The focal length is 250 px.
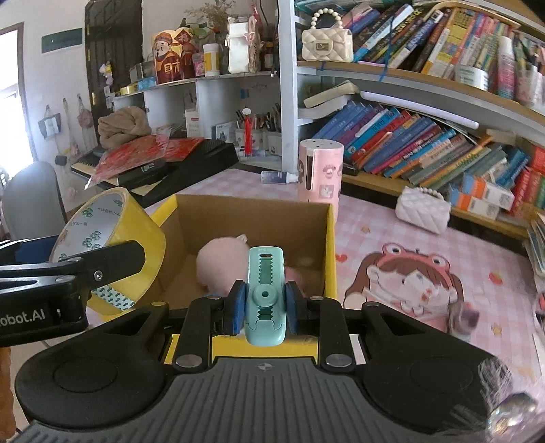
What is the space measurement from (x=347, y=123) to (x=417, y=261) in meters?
0.41

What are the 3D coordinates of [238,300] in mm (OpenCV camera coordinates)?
(-10, 31, 104)

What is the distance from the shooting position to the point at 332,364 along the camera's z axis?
0.178ft

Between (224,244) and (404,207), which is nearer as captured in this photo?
(224,244)

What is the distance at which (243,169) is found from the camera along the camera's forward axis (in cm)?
79.9

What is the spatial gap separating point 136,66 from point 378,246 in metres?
1.27

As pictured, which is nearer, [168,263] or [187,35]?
[168,263]

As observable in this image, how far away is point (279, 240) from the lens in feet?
1.23

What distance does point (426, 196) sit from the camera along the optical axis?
478mm

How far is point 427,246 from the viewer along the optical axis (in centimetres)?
42.6

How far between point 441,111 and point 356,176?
0.936 feet

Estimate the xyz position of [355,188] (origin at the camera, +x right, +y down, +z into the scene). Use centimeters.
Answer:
(24.9, -10.0, 64.9)

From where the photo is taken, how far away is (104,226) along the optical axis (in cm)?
17.9

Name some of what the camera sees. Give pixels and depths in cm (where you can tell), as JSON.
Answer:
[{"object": "cardboard box", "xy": [327, 238]}, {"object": "mint clip", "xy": [265, 294], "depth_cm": 12.3}]

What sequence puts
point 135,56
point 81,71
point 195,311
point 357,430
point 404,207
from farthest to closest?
point 81,71 → point 135,56 → point 404,207 → point 195,311 → point 357,430

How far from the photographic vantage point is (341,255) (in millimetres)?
422

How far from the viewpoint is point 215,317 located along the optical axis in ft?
0.30

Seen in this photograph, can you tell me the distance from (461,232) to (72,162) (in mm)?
2791
